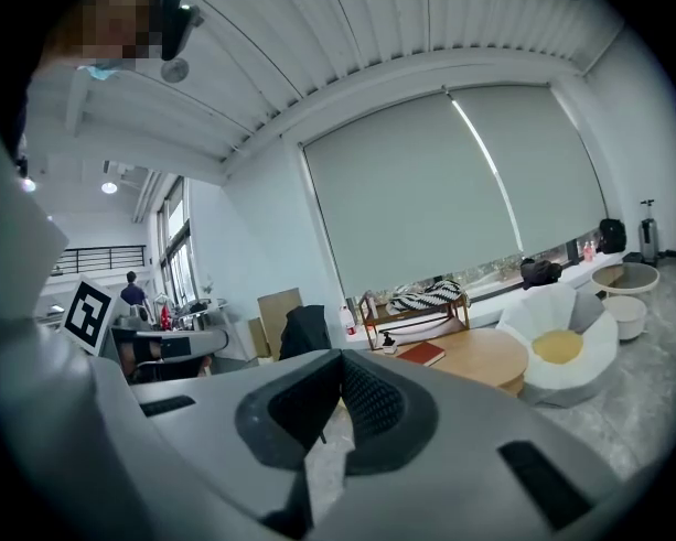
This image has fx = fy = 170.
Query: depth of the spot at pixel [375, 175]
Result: 1.44 metres, roughly.
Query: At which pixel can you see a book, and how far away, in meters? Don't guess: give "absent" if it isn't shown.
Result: [421, 353], 0.79 metres
